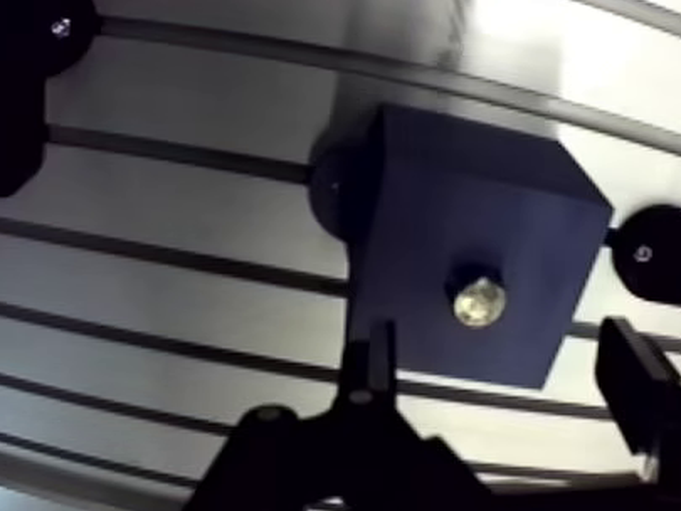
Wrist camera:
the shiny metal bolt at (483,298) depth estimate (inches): 8
